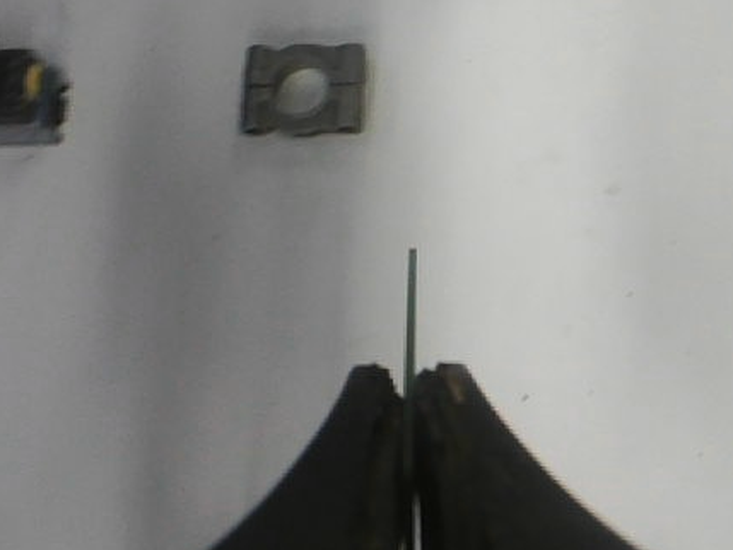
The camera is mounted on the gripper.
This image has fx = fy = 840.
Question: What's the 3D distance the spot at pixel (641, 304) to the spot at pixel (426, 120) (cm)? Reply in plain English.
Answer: The spot at pixel (426, 120) lies at a distance from the spot at pixel (641, 304) of about 12 centimeters.

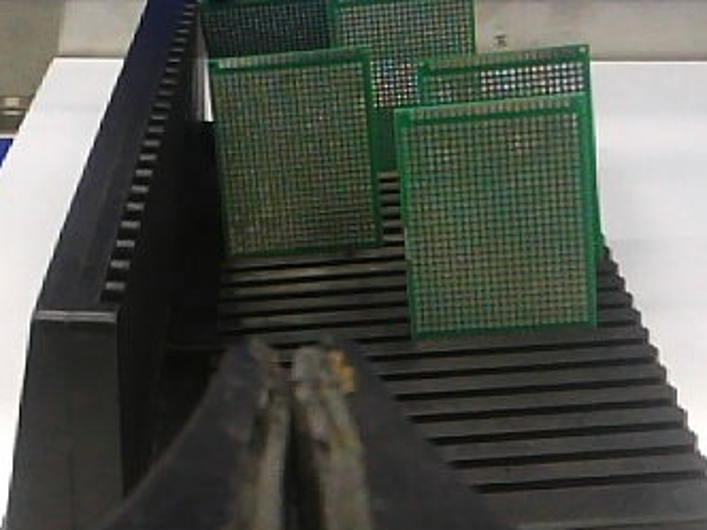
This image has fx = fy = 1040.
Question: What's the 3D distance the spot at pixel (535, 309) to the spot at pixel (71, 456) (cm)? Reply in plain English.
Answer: The spot at pixel (71, 456) lies at a distance from the spot at pixel (535, 309) of about 16 centimeters.

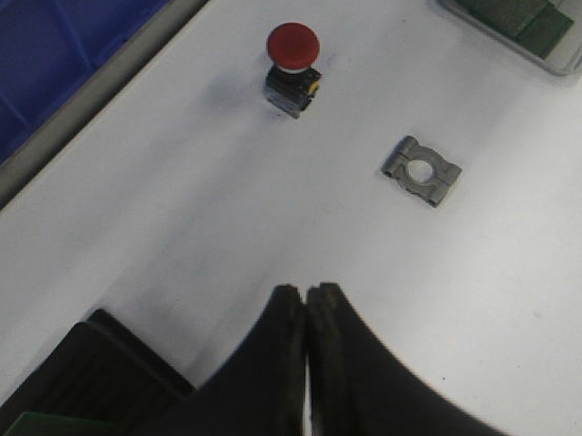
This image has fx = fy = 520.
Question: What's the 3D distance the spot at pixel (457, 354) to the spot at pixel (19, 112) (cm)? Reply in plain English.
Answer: The spot at pixel (19, 112) lies at a distance from the spot at pixel (457, 354) of about 36 centimeters.

